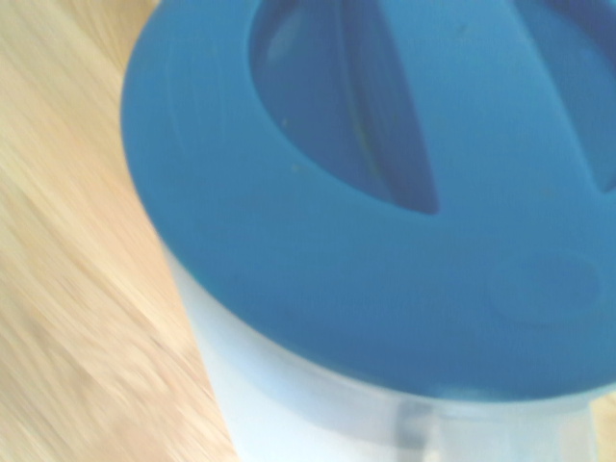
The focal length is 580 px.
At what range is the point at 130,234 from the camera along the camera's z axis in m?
0.42

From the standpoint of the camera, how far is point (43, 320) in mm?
404

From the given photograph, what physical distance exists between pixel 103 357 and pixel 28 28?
0.24m

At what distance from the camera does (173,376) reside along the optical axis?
413 mm

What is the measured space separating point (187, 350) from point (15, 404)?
0.385 feet

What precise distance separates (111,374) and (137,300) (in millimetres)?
53

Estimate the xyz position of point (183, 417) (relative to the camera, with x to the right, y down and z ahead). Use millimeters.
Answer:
(-87, 129, 412)

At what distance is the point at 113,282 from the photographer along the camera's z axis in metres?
0.41

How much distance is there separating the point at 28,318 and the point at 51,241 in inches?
2.15

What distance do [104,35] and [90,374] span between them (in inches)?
9.44

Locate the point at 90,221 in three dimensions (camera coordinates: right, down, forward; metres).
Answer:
(-0.152, -0.008, 0.413)

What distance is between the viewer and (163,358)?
413 mm

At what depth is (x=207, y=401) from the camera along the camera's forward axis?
1.363ft

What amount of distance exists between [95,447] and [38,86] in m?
0.25

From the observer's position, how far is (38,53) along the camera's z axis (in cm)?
41.1

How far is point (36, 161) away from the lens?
0.41m

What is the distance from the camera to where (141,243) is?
417mm

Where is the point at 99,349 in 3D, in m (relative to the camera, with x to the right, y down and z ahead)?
(-0.144, 0.081, 0.408)
